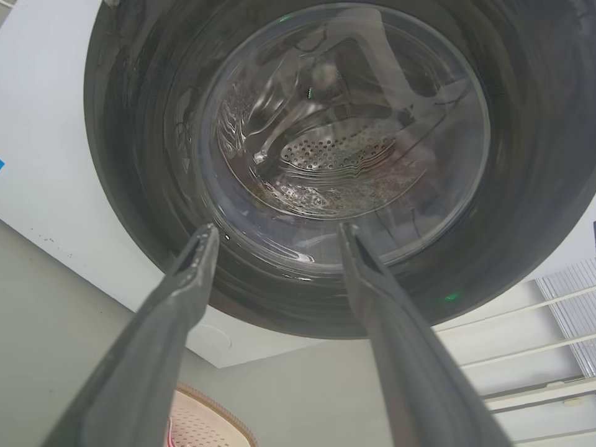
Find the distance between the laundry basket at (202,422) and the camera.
Approx. 19.4 inches
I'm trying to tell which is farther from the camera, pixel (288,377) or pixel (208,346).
Pixel (288,377)
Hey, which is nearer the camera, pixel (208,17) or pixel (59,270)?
Pixel (208,17)
